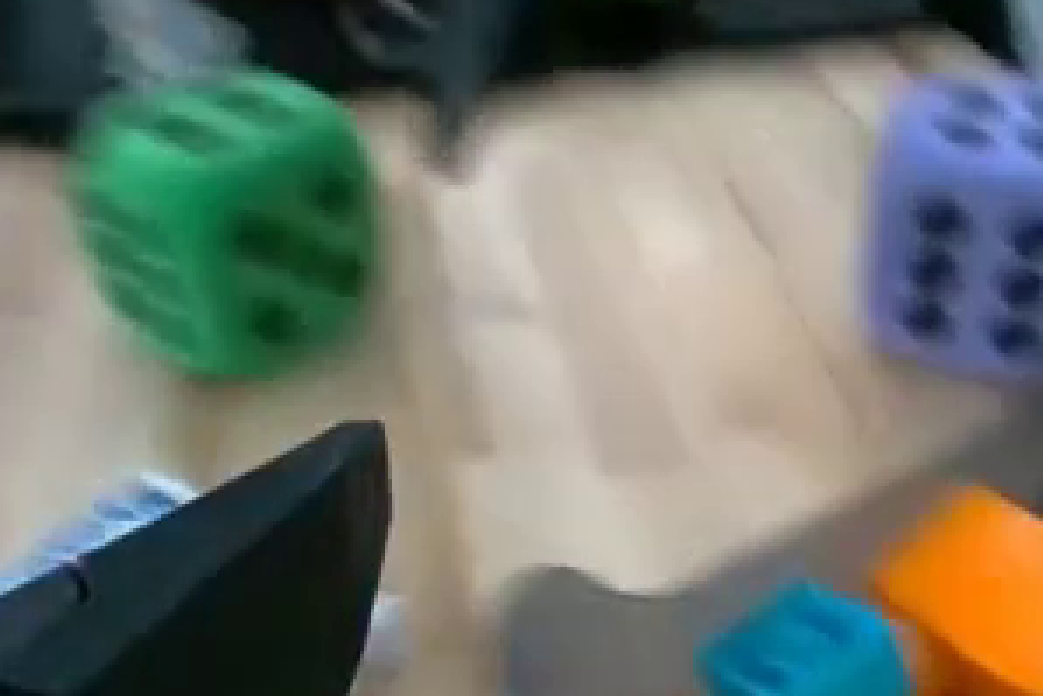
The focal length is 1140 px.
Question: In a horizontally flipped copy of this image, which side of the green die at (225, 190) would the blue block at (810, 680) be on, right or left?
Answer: left

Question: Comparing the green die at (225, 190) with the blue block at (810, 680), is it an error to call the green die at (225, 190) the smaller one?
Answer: yes

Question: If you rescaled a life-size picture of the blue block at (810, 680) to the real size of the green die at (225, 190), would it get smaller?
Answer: no

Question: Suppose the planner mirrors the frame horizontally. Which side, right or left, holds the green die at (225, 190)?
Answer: right

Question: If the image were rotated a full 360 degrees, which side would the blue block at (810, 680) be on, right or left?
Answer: right

